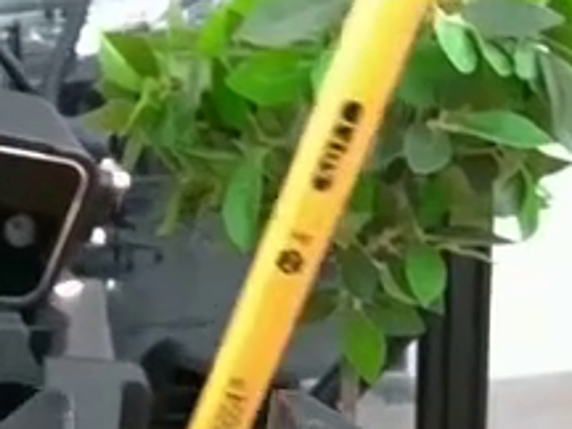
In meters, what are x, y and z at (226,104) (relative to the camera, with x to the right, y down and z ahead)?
(-0.029, -0.050, 0.404)

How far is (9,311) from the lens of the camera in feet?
0.690

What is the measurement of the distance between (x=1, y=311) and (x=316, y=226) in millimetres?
128

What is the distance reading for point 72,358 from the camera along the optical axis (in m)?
0.206

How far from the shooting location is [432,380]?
581mm

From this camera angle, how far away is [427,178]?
369mm

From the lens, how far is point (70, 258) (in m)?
0.214

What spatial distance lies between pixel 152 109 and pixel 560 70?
6.89 inches

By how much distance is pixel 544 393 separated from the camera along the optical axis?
11.899 feet

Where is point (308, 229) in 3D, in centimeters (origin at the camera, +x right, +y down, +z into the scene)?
(0.2, 0.2, 10.8)

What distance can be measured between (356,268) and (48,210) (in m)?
0.210

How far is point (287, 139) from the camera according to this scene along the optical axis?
1.230ft

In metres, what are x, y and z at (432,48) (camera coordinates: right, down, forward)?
(0.052, -0.062, 0.349)

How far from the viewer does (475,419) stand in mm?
590

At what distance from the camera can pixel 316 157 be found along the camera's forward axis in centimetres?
10.6
